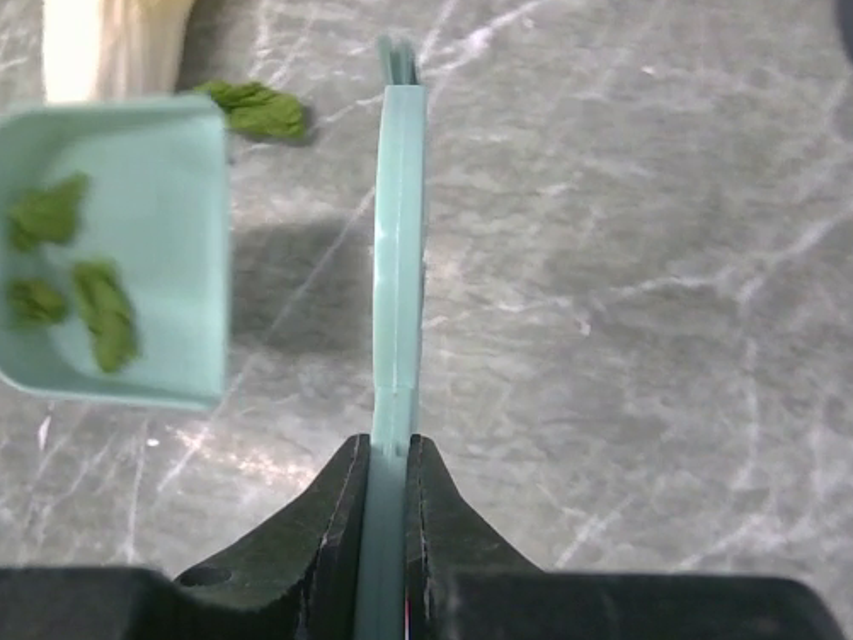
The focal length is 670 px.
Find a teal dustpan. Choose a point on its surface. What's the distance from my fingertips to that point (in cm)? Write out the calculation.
Where the fingertips would meet: pixel (390, 452), depth ≈ 14.9 cm
Teal dustpan: pixel (154, 155), depth ≈ 32.7 cm
Ahead = object depth - fingertip depth = 32.7 - 14.9 = 17.8 cm
Right of the fingertips ≈ -12.3 cm
Down from the fingertips ≈ -12.4 cm
Straight-line distance = √(ahead² + right² + down²) = √(17.8² + (-12.3)² + (-12.4)²) = 24.9 cm
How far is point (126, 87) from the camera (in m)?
0.39
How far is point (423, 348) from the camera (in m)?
0.41
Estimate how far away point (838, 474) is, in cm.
36.2
